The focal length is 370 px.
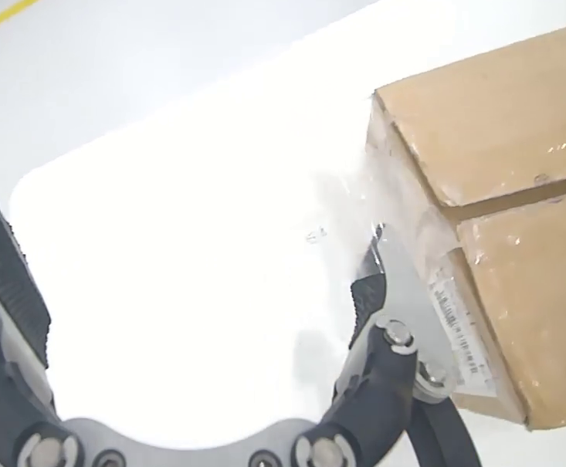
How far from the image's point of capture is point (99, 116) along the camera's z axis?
1309 mm

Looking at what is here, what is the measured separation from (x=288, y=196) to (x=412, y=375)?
1.245 ft

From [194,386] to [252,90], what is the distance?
1.276ft

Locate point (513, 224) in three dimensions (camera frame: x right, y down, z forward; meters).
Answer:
(0.134, -0.006, 0.250)

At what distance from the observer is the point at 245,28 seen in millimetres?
1373

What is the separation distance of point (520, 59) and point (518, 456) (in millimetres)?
326

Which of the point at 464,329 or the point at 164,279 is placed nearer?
the point at 464,329

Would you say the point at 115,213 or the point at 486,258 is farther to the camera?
the point at 115,213

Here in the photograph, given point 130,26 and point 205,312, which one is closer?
point 205,312

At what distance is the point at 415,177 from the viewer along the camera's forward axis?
27.5cm

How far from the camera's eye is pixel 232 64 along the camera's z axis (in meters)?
1.320

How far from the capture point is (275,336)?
0.412 metres

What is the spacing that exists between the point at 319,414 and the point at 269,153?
29.8 centimetres

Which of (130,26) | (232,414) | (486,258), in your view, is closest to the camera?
(486,258)

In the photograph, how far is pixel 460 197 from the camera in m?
0.256

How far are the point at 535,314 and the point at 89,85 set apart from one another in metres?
1.613

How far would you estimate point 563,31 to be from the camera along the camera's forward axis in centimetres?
30.1

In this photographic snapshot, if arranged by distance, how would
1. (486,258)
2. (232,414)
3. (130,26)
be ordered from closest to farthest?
1. (486,258)
2. (232,414)
3. (130,26)

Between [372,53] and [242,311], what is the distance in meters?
0.374

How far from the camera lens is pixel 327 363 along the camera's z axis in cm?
39.9

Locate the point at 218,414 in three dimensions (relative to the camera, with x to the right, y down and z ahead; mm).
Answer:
(-66, 190, 389)

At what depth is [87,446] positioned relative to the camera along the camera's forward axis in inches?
2.27

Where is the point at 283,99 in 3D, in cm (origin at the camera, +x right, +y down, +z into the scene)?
(0.1, -18.1, 50.3)
